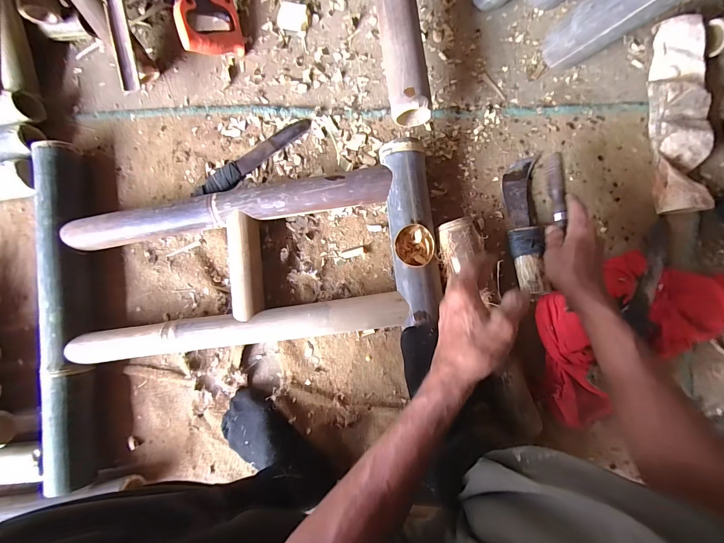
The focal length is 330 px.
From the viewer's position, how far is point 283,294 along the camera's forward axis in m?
0.612

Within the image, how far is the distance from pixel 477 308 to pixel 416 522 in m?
0.262

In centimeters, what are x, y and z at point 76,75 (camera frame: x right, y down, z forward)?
(-57.7, -39.7, 67.4)

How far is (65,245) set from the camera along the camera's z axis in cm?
59.1

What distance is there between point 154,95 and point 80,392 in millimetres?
570

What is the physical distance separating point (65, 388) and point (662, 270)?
1004mm

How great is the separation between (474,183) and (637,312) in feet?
1.058

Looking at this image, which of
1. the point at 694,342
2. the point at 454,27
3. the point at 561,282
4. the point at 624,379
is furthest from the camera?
the point at 454,27

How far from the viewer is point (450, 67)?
23.90 inches

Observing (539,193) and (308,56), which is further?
(308,56)

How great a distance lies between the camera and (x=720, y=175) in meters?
0.545

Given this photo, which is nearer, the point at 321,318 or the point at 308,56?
the point at 321,318

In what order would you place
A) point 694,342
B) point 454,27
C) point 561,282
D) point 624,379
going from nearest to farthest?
1. point 624,379
2. point 561,282
3. point 694,342
4. point 454,27

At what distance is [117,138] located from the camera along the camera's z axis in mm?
664

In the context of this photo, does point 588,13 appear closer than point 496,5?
Yes

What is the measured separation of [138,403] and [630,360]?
773 millimetres

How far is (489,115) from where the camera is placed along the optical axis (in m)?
0.594

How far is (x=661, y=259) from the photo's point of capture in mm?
536

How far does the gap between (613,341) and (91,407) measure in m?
0.815

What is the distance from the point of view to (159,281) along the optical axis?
638 millimetres

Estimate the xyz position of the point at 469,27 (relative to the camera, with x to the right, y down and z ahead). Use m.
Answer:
(0.195, -0.442, 0.605)

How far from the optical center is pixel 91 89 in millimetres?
679

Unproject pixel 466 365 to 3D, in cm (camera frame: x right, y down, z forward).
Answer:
(9.7, 8.8, 31.1)
